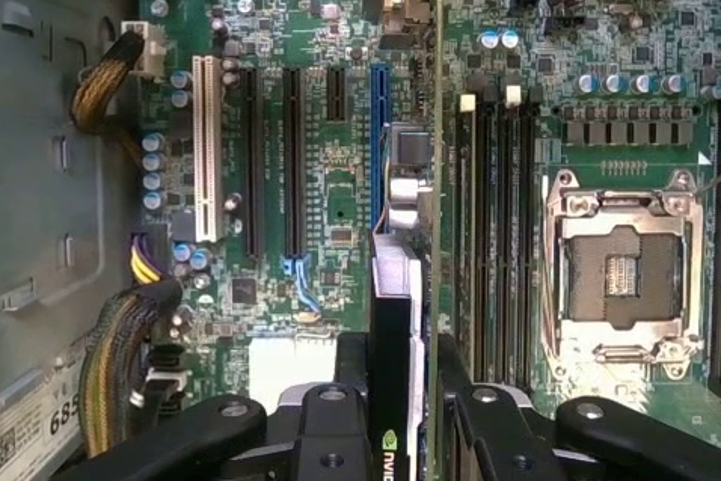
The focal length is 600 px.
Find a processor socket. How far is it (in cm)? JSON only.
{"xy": [622, 249], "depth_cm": 28.2}
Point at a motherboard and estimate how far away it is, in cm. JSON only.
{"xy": [596, 272], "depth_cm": 28.4}
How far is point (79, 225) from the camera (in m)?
0.243
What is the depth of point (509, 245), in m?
0.284
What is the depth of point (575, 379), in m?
0.287
